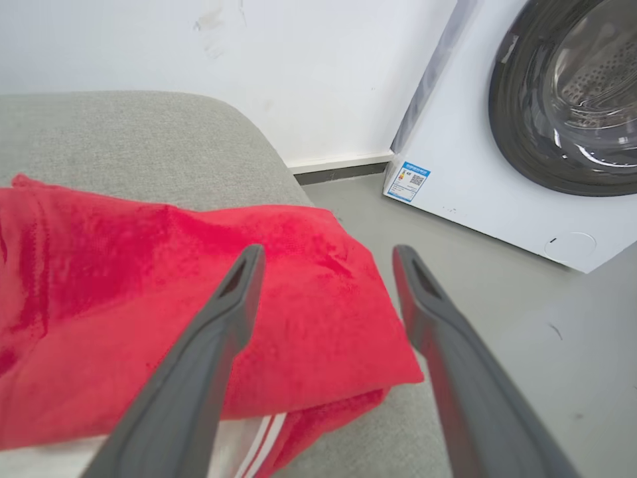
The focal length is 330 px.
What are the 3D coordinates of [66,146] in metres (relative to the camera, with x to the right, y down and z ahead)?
(-0.197, -0.072, 0.249)

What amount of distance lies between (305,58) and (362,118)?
0.219 meters

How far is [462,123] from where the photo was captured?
67.0cm

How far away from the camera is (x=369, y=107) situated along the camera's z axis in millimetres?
741

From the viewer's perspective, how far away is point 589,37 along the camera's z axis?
1.608 feet

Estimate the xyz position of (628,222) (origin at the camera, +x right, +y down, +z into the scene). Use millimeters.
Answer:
(721, -39, 715)

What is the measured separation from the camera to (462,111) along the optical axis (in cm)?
65.3

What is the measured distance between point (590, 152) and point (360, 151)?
0.483 meters

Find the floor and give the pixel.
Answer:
(564,364)

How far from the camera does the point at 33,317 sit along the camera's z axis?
140 millimetres

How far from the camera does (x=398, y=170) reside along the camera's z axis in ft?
2.619

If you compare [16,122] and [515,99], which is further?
[515,99]

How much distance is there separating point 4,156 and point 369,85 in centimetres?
63.9

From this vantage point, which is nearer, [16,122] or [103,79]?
[16,122]

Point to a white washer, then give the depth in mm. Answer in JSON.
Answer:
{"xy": [497, 166], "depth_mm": 714}

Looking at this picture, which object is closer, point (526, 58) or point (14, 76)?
point (14, 76)

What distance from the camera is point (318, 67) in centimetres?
60.9

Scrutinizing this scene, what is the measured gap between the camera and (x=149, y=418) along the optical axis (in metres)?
0.058
